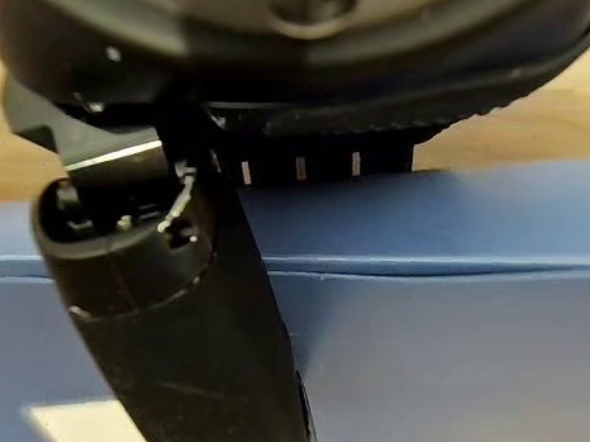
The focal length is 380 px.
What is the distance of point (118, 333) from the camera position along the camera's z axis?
59 millimetres

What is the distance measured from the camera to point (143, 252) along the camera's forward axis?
5.5 cm

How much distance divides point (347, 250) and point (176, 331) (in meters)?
0.045

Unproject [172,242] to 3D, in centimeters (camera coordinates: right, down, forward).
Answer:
(-1.8, 0.3, 5.7)

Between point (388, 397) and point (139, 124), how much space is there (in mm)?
111

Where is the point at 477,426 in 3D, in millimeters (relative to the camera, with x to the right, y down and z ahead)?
(68, 76, 137)

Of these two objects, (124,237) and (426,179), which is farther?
(426,179)

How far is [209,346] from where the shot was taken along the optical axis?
0.064m

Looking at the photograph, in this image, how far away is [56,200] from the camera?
0.205ft

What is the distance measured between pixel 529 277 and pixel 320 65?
0.240ft

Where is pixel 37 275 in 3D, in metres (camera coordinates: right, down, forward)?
(-0.060, 0.013, 0.088)

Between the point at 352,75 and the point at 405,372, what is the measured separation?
8.8cm

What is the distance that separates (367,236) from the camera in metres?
0.094

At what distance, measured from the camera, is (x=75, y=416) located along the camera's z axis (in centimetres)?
12.6

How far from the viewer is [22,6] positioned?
0.155 feet

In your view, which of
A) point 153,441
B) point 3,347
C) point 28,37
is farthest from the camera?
point 3,347

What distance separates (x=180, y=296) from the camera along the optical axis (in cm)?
5.9

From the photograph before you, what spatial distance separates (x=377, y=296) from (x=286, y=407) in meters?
0.033

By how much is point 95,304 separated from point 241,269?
2.4 centimetres

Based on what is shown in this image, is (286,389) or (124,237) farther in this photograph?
(286,389)

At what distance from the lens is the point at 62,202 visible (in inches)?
2.44

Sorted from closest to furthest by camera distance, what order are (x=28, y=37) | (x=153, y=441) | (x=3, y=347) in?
(x=28, y=37)
(x=153, y=441)
(x=3, y=347)
